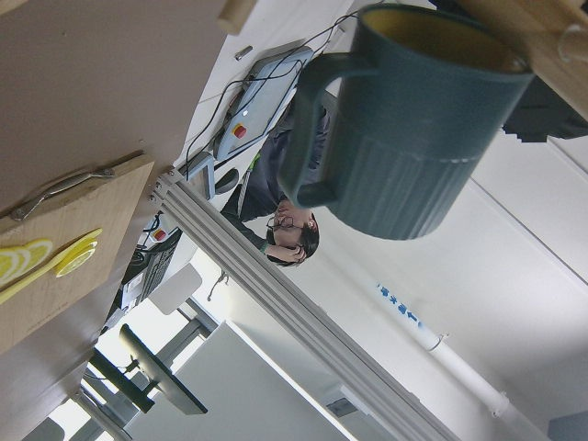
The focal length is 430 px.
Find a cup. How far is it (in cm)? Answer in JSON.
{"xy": [432, 86], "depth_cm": 16.2}
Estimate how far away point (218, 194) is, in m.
1.380
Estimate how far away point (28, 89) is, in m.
0.314
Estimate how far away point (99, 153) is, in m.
0.461
